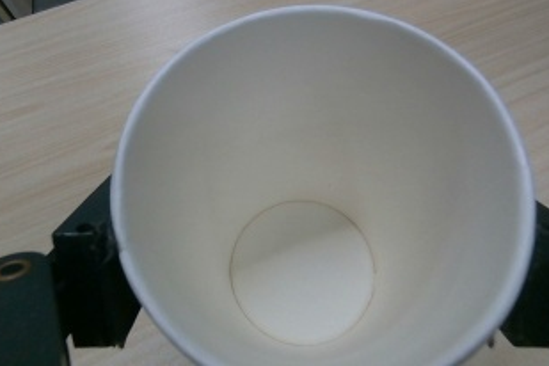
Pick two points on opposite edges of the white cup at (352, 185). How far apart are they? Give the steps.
Real size ≈ 7.0 cm
Opposite edges: (112, 185), (530, 185)
Size in the image = 530 − 112 = 418 px
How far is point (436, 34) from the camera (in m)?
0.237
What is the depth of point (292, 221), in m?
0.161
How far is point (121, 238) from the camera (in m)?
0.064
